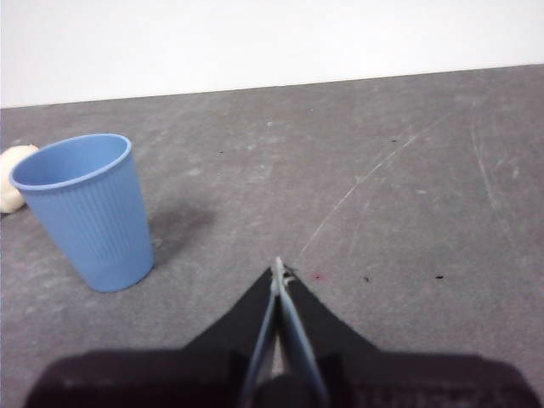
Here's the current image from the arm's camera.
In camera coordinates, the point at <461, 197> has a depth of 0.366 m.
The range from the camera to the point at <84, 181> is 0.246 m.
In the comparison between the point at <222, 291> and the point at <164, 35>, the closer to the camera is the point at <222, 291>.
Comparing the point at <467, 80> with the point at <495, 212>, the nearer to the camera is the point at <495, 212>.
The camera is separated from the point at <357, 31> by 0.667 m.
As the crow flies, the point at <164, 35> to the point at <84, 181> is 0.539 m.
